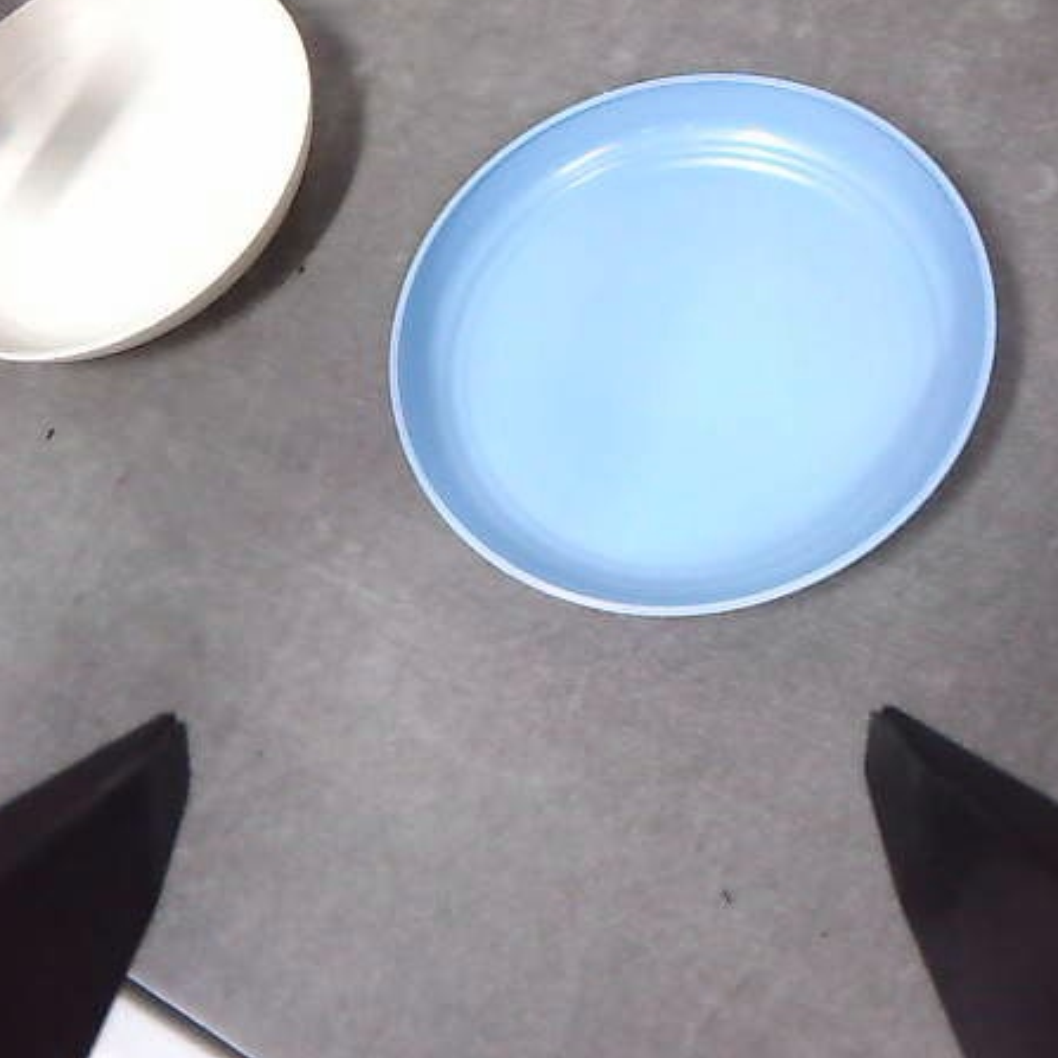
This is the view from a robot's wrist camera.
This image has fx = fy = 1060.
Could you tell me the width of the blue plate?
20 centimeters
